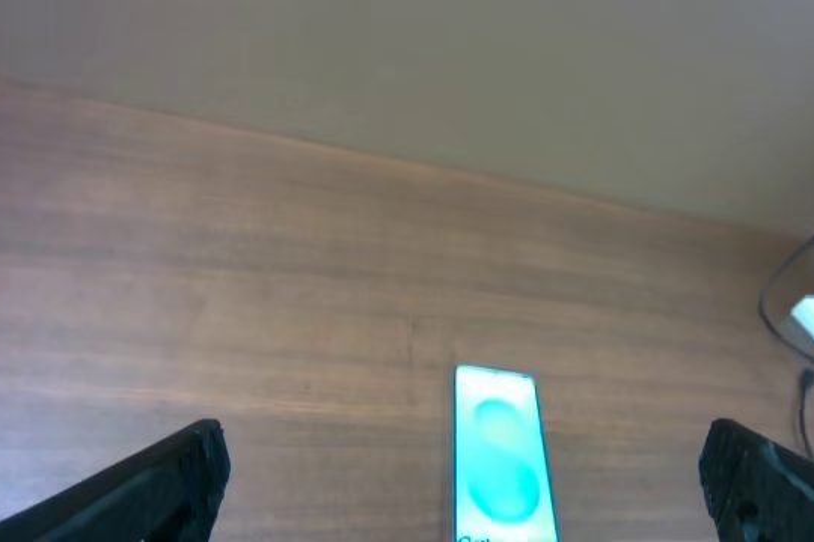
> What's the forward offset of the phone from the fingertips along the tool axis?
Around 164 mm
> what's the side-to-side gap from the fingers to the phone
Right: 24 mm
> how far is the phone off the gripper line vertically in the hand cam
Down: 200 mm
